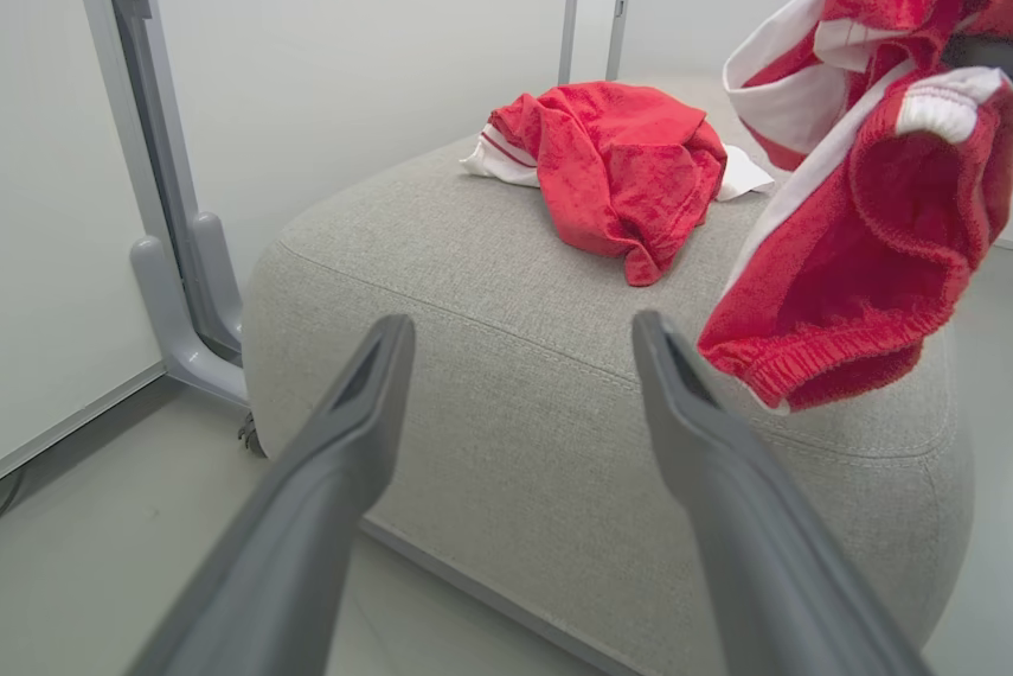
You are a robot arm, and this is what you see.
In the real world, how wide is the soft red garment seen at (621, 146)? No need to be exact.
13 cm
